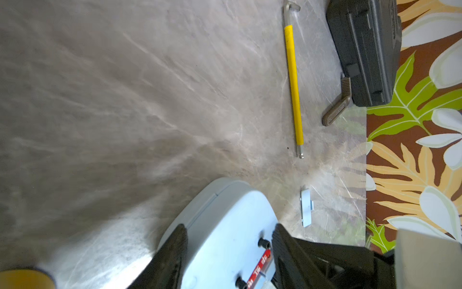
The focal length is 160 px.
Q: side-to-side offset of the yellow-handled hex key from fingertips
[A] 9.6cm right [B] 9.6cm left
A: A
